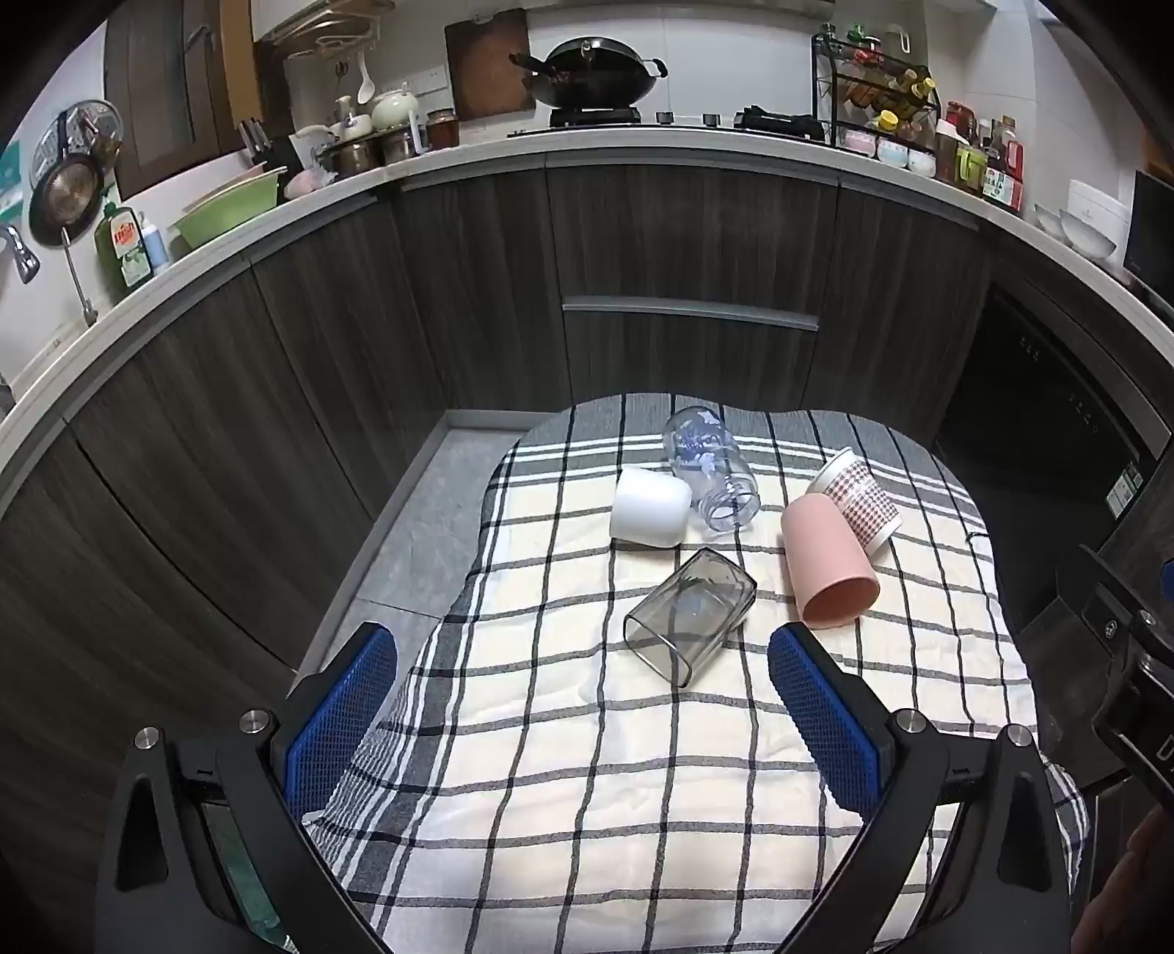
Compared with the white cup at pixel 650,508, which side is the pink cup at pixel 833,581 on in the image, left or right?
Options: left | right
right

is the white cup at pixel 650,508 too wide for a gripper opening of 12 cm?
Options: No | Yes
No

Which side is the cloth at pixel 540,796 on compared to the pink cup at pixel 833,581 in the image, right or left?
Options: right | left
left

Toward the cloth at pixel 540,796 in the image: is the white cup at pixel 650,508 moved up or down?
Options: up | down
down

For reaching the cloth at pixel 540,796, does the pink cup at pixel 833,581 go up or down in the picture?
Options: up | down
down

